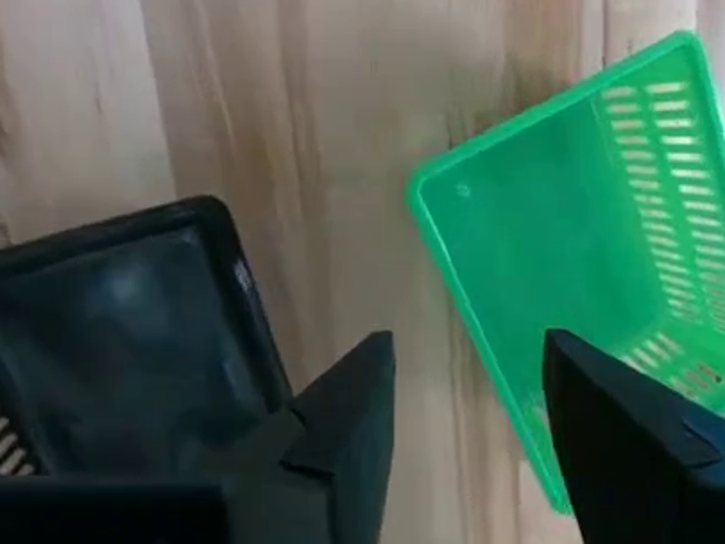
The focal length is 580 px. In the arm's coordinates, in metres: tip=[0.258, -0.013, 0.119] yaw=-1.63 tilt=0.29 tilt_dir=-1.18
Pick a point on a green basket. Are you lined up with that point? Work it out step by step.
Green basket: pixel (598, 255)
Going straight down, the gripper lands at: (361, 224)
Error right in the picture ≈ 0.112 m
Error up in the picture ≈ -0.019 m
Picture right, in the arm's axes = (cos(yaw), sin(yaw)) = (cos(-1.63), sin(-1.63)) = (-0.059, -0.998)
Picture up, in the arm's axes = (-sin(yaw), cos(yaw)) = (0.998, -0.059)
Move = error right · picture right + error up · picture up = 0.112 · (-0.059, -0.998) + (-0.019) · (0.998, -0.059) = (-0.026, -0.111) m
Target = tip + move = (0.258, -0.013) + (-0.026, -0.111) = (0.232, -0.124) m
Length of the move = √((-0.026)² + (-0.111)²) = 0.114 m
Lined up (within 0.02 m)? 0.114 ≥ 0.02, so no
